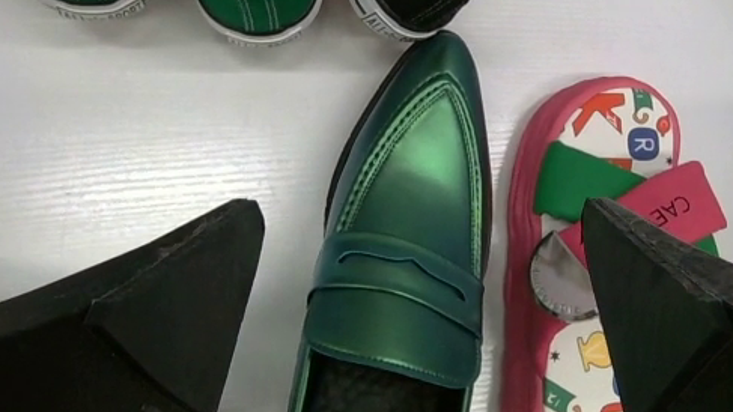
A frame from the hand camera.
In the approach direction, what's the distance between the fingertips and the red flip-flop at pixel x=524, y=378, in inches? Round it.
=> around 1 in
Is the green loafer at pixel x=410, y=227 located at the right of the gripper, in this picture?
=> no
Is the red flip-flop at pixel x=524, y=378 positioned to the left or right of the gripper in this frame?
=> right
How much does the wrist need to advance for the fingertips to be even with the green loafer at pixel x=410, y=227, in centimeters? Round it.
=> around 7 cm
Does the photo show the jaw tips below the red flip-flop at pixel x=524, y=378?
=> no
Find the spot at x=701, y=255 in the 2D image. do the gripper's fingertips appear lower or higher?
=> higher
